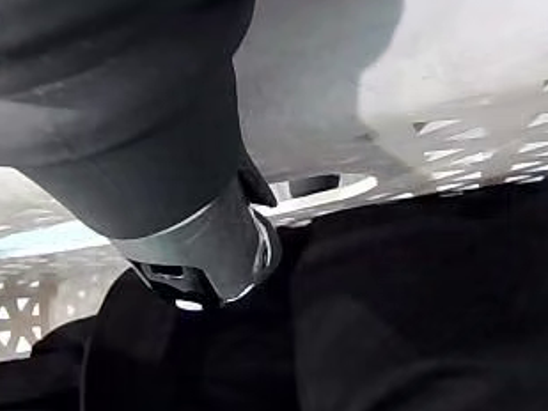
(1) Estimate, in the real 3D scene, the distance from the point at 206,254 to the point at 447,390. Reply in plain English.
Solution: The segment joining the point at 206,254 and the point at 447,390 has a length of 6.2 cm.
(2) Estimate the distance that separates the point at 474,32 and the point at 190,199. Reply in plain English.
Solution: Going straight from the point at 474,32 to the point at 190,199 covers 4.1 cm.
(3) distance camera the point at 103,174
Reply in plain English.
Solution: The z-distance from the camera to the point at 103,174 is 6.3 cm.
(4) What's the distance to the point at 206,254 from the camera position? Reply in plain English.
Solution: In camera coordinates, the point at 206,254 has a depth of 9.0 cm.
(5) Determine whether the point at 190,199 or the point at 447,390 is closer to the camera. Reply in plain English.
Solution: Depth-wise, of the point at 190,199 and the point at 447,390, the nearer is the point at 190,199.
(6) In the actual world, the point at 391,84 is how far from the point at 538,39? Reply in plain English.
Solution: A string stretched from the point at 391,84 to the point at 538,39 would measure 1.7 cm.
